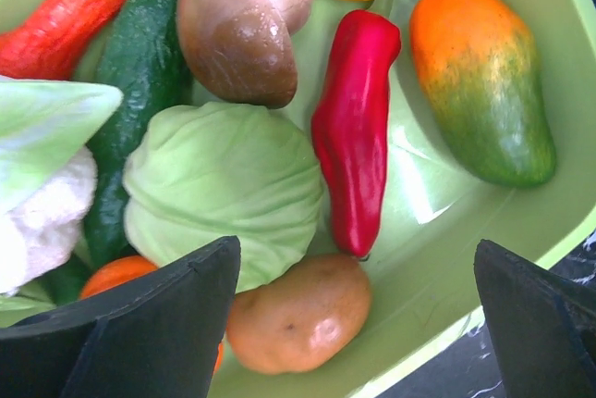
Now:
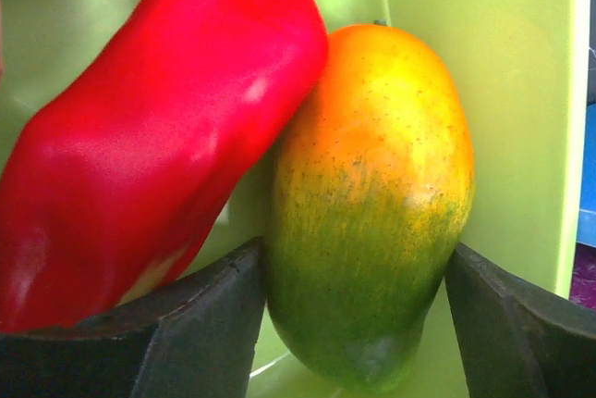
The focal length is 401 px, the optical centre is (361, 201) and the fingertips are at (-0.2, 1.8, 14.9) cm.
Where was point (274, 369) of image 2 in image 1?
[465, 196]
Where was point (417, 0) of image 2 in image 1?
out of view
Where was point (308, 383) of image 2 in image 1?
[494, 195]
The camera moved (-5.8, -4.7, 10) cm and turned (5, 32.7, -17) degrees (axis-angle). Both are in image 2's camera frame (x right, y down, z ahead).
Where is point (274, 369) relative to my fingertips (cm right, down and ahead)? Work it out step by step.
Match in image 1: (465, 196)
Lens distortion: small
Without the rotation = (465, 196) rotated by (-5, -32.7, 17) degrees = (224, 228)
Disparity in y = 228 − 369 = -141 px
Pixels from centre = 228 − 201 = 27 px
Depth = (focal length × move down − pixels from centre × move ahead) ÷ disparity = (401 × (-4.7) − 27 × 10) ÷ (-141) = (-1884.7 − 270) ÷ (-141) = -2154.7 ÷ (-141) = 15.3 cm
Right of the camera = (x − centre x) × depth ÷ focal length = (274 − 361) × 15.3 ÷ 401 = -3.3 cm
Down from the camera = (y − centre y) × depth ÷ focal length = (369 − 201) × 15.3 ÷ 401 = 6.4 cm
From the fingertips = (right, down, depth) − fingertips = (-3.3, 6.4, 15.3) − (-0.2, 1.8, 14.9) = (-3.1, 4.6, 0.4) cm
Between the fingers? no
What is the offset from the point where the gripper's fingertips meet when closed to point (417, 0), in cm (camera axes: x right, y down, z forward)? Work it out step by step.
Match in image 1: out of view, so can't triangulate
Depth ≈ 13.3 cm
Right of the camera = (x − centre x) × depth ÷ focal length = (417 − 361) × 13.3 ÷ 401 = 1.9 cm
Down from the camera = (y − centre y) × depth ÷ focal length = (0 − 201) × 13.3 ÷ 401 = -6.7 cm
From the fingertips = (right, down, depth) − fingertips = (1.9, -6.7, 13.3) − (-0.2, 1.8, 14.9) = (2.1, -8.5, -1.6) cm
Between the fingers? no
